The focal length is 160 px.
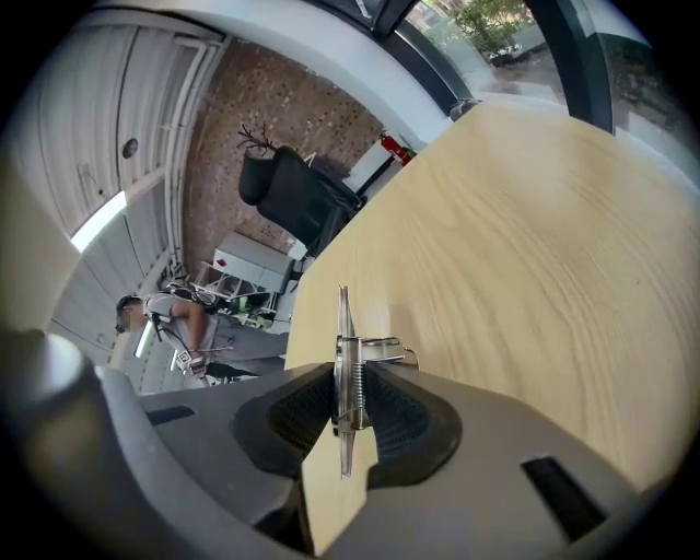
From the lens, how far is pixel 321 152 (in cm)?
179.2

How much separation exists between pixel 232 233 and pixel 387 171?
106.33 inches

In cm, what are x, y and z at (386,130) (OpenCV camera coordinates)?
(44.6, -186.7, 161.5)

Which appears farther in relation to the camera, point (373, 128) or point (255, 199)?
point (373, 128)

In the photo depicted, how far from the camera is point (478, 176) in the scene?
0.133m

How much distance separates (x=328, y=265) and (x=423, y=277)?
24.2 centimetres

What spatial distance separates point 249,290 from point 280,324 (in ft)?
4.230

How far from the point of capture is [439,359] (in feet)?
0.375

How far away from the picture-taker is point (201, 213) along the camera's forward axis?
2.190 metres

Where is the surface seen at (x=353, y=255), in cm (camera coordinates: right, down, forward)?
(0.6, -4.5, 28.6)

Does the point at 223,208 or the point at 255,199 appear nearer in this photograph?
the point at 255,199

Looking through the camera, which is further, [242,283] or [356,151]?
[242,283]

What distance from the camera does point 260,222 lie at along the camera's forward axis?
255.2 centimetres

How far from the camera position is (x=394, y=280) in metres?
0.186

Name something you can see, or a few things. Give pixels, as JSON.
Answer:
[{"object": "clip", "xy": [346, 368]}, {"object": "tabletop", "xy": [526, 241]}]

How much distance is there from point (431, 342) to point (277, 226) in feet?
9.984

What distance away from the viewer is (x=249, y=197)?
0.815 meters

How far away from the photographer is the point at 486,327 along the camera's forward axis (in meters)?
0.095
